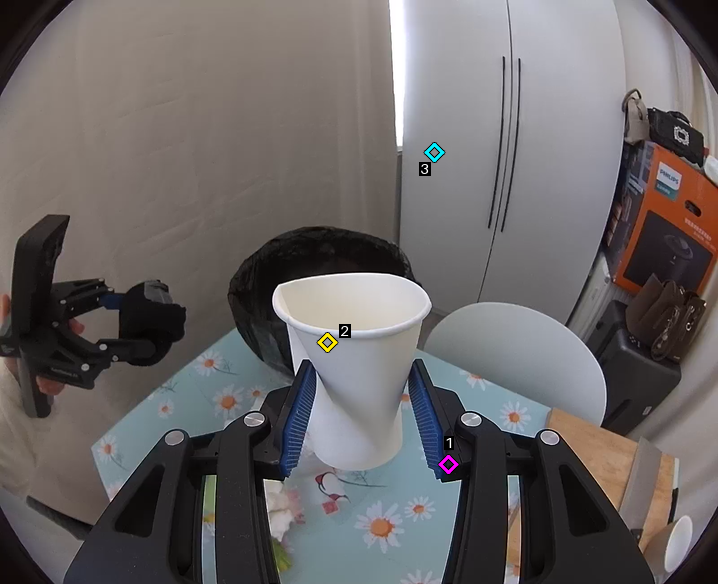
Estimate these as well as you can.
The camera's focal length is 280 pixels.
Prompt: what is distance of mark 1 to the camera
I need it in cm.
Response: It's about 6.2 cm away.

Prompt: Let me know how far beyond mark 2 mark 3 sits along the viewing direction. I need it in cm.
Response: Something like 99.7 cm.

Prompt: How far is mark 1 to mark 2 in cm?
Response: approx 5.6 cm

